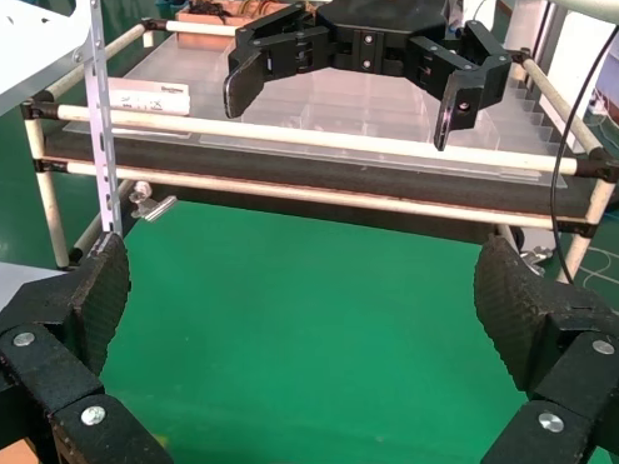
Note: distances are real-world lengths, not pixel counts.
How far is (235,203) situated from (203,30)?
597mm

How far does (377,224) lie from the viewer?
102.6 centimetres

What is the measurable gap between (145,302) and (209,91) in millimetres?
675

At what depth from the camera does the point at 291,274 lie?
0.680 metres

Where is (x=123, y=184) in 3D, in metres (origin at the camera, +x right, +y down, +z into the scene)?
(-0.358, -0.091, 1.021)

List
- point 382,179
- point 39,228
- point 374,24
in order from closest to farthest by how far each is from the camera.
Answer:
1. point 374,24
2. point 382,179
3. point 39,228

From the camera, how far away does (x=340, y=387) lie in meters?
0.550

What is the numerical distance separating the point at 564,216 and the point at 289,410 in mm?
658

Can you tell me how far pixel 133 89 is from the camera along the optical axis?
99.9 centimetres

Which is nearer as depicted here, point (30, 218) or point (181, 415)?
point (181, 415)

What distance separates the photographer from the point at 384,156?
992mm

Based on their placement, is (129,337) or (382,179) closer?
(129,337)

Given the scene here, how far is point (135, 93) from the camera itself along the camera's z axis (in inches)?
38.99

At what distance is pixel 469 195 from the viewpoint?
958 mm

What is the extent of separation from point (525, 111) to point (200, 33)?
2.684 ft

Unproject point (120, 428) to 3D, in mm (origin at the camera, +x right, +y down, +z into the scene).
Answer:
(-30, 31, 83)

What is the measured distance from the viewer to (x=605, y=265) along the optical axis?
2.093m

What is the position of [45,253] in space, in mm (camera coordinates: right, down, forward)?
(-969, 78, 1935)

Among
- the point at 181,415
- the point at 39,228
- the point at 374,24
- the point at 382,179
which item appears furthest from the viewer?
the point at 39,228

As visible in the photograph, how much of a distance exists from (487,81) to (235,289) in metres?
0.439

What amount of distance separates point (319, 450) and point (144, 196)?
0.673 meters

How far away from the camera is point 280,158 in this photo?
3.237ft

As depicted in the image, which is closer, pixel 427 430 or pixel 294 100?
pixel 427 430
